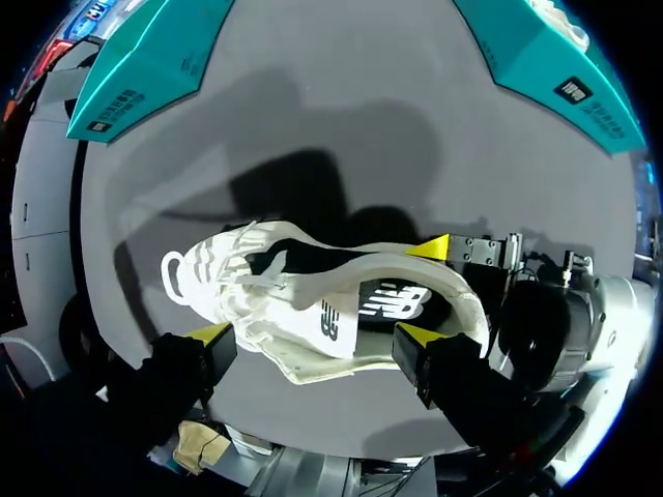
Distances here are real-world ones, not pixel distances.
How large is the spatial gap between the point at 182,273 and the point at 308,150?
0.600 feet

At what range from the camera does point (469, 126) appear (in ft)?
0.56

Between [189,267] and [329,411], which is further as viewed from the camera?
[329,411]

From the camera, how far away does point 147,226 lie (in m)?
0.27

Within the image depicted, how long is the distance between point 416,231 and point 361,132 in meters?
0.11

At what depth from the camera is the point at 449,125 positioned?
0.577 ft

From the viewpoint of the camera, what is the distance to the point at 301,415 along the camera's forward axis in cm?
26.1

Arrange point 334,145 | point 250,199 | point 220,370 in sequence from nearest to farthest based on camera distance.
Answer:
point 220,370 < point 334,145 < point 250,199

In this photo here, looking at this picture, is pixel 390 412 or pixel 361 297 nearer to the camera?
pixel 361 297

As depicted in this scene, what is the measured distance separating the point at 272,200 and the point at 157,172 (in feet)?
0.72

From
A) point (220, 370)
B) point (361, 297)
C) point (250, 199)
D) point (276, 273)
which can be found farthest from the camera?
point (250, 199)

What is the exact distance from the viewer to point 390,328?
0.18 metres

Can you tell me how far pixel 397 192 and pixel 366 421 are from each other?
0.31 meters

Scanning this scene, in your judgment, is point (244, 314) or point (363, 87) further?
point (363, 87)

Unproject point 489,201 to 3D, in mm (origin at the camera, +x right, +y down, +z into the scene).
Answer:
(173, -49, 178)

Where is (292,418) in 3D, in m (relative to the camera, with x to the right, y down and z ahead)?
(-0.050, 0.270, 0.266)

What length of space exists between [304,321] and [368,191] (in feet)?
0.44

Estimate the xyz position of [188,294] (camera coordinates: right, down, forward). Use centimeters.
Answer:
(-14.3, 4.9, 19.6)

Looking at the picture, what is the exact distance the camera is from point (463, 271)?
19.4 cm

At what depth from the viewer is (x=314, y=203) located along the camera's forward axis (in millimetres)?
216

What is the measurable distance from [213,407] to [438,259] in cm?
45.8

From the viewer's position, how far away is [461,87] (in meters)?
0.16

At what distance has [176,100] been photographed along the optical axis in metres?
0.23
